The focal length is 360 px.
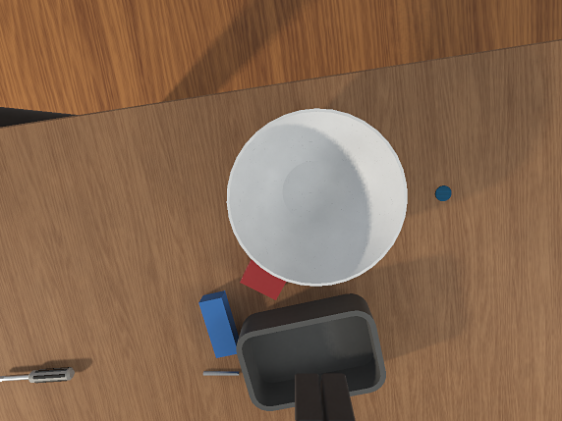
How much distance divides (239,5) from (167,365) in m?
0.992

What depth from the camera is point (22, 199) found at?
472mm

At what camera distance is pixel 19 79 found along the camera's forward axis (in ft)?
3.710

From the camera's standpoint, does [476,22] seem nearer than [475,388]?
No

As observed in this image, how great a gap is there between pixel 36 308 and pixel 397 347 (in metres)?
0.503

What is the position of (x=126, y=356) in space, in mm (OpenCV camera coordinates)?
(-220, 208, 512)

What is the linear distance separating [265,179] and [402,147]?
0.564 ft

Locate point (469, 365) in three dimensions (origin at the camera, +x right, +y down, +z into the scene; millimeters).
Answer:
(261, 215, 488)

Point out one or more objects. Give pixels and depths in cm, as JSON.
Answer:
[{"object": "coin", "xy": [443, 193], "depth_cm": 44.1}, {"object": "bowl", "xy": [316, 197], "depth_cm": 44.8}, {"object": "screwdriver", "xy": [42, 375], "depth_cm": 50.6}, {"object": "tray", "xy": [309, 348], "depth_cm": 49.2}, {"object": "block", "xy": [262, 281], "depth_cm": 44.1}]

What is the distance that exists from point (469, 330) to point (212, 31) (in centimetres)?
102.7

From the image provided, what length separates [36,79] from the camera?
3.701 feet

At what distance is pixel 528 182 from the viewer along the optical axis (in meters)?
0.434

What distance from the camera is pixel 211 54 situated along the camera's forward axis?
1.086 meters

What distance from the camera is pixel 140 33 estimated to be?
3.558 feet

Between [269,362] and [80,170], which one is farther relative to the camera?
[269,362]

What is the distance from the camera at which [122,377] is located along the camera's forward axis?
0.519m

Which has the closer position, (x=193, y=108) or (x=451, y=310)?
(x=193, y=108)

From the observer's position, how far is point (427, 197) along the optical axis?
44.5cm
